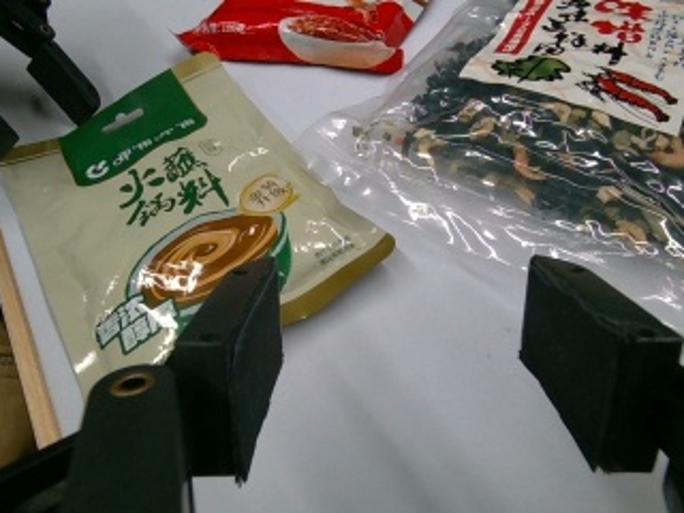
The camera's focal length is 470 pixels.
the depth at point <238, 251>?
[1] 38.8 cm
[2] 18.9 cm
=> 2
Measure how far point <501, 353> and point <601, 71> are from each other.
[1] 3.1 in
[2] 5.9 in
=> 2
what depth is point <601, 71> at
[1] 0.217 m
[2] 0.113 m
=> 1
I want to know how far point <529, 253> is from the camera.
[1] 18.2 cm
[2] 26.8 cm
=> 1
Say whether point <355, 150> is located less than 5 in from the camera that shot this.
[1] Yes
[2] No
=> 2
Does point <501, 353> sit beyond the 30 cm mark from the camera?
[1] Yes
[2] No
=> 2
